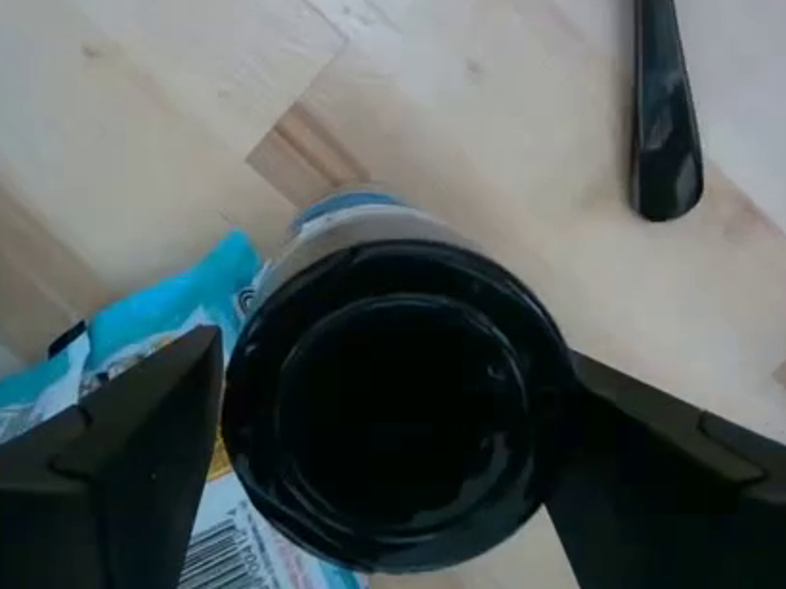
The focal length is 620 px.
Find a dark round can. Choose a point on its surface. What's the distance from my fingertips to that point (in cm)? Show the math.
Where the fingertips would meet: pixel (371, 355), depth ≈ 10.9 cm
Dark round can: pixel (396, 404), depth ≈ 7.7 cm
Ahead = object depth - fingertip depth = 7.7 - 10.9 = -3.2 cm
Right of the fingertips ≈ 0.0 cm
Down from the fingertips ≈ 0.1 cm
Straight-line distance = √(ahead² + right² + down²) = √((-3.2)² + 0.0² + 0.1²) = 3.2 cm
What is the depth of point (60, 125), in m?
0.174
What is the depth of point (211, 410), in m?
0.096
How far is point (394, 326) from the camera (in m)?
0.076
